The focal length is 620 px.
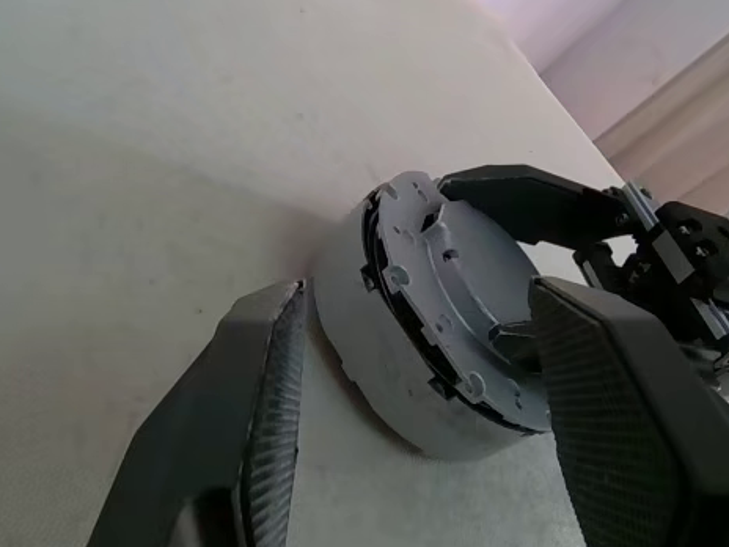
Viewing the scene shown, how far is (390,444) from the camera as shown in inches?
7.74

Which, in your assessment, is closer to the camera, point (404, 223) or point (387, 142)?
point (404, 223)

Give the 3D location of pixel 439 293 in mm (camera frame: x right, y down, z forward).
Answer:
(22, 6, 186)

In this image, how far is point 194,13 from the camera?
0.254m

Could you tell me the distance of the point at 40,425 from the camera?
130mm

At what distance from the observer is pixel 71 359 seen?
14.2cm

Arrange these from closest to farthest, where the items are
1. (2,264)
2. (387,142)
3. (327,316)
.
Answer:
(2,264), (327,316), (387,142)

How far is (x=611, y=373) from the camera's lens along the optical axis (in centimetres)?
7.4

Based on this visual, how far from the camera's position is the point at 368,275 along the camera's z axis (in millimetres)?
182

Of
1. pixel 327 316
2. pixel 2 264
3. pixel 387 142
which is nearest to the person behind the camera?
pixel 2 264

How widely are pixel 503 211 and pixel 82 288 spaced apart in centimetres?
14.5

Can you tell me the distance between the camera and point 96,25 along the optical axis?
20.9cm

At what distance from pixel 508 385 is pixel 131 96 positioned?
0.153 m

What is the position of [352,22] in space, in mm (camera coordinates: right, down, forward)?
(-7, -149, 359)

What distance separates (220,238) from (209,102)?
6.4cm

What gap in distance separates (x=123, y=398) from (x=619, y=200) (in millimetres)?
177

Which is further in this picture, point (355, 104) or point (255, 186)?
point (355, 104)

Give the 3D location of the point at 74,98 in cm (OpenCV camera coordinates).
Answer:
(-8.9, -5.4, 18.5)

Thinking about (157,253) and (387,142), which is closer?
(157,253)

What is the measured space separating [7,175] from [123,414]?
0.069 meters

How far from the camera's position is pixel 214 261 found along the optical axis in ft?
0.621

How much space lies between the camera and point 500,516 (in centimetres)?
21.4

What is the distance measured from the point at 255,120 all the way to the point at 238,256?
73 mm
